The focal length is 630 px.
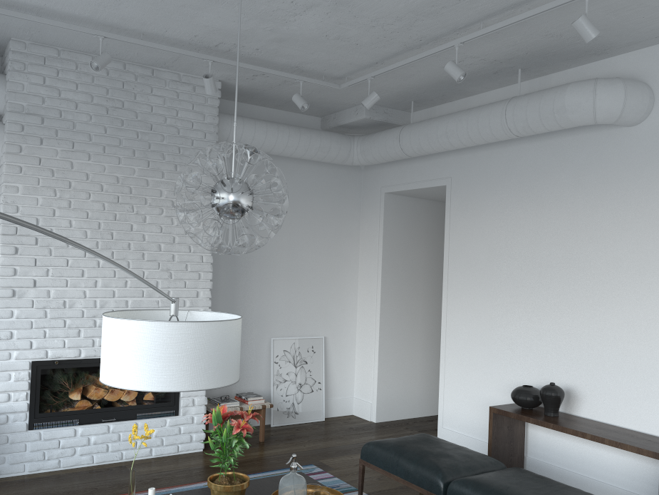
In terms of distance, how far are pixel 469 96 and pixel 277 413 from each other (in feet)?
11.8

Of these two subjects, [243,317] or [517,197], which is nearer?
[517,197]

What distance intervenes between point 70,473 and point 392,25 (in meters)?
3.99

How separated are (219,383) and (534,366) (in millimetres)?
3722

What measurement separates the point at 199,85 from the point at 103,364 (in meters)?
3.98

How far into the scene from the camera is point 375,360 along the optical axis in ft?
22.1

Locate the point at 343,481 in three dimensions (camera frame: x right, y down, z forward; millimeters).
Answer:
(103, 1775, 4778)

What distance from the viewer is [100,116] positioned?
4.97 metres

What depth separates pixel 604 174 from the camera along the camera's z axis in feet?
15.0

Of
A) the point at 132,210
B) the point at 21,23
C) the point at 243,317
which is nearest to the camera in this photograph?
the point at 21,23

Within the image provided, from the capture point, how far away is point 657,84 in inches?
169

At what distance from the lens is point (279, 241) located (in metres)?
6.51

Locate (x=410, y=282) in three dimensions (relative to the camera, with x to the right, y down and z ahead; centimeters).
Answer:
(88, 38, 694)

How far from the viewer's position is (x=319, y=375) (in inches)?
264

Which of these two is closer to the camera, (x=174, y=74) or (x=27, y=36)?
(x=27, y=36)

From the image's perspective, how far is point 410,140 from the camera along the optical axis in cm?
575

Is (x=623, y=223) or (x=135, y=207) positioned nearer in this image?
(x=623, y=223)

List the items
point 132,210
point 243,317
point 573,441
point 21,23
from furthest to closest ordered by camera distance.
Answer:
point 243,317
point 132,210
point 573,441
point 21,23

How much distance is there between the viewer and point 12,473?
4626mm

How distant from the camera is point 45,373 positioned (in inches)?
187

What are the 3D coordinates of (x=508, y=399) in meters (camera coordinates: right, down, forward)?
(1.47, 1.25, 5.21)

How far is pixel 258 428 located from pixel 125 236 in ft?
7.93

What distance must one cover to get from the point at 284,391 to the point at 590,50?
417cm
